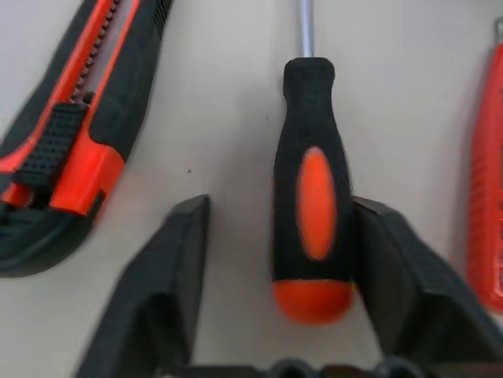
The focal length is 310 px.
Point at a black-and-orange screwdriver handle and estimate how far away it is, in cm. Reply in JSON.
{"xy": [310, 205], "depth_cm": 8.4}
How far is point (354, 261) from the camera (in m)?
0.086
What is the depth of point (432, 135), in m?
0.110
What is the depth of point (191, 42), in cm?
12.8
